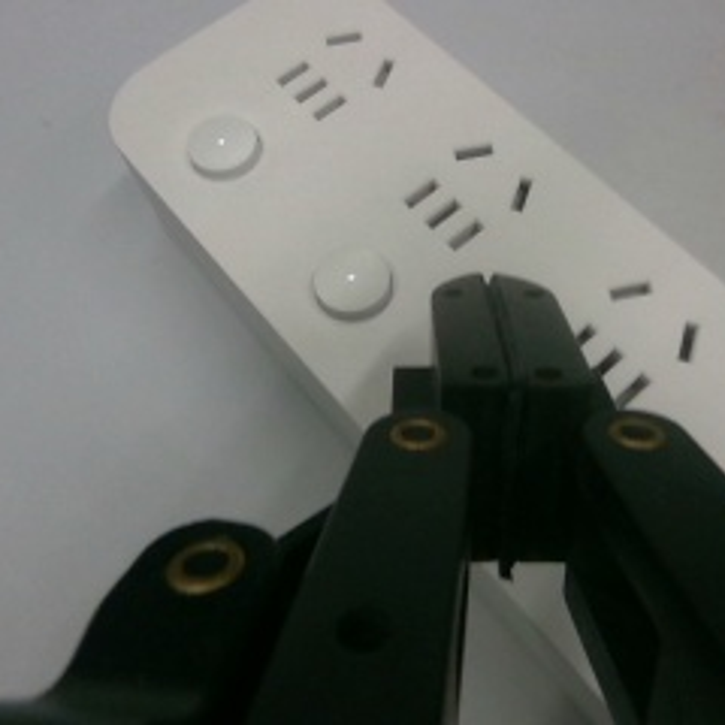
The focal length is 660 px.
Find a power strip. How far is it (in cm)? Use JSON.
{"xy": [339, 167], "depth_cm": 13.4}
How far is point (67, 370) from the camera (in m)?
0.151
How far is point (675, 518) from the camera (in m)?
0.061
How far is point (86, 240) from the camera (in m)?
0.164
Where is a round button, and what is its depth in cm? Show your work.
Pixel: (354, 273)
Edge pixels: (312, 283), (391, 283)
Span in pixels = 391 - 312 = 79 px
Physical span ≈ 1.5 cm
Depth = focal length × physical span / span in pixels = 660 × 1.5 / 79 = 12.5 cm
